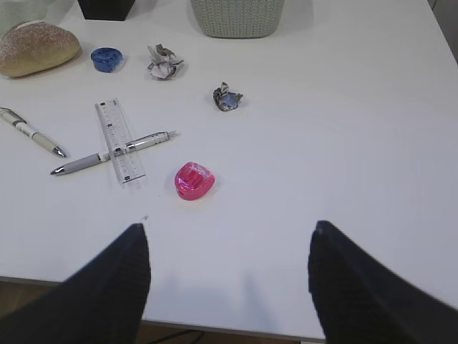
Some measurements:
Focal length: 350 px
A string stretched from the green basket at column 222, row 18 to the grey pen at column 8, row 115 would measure 0.319 meters.
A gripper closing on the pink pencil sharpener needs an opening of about 0.042 meters.
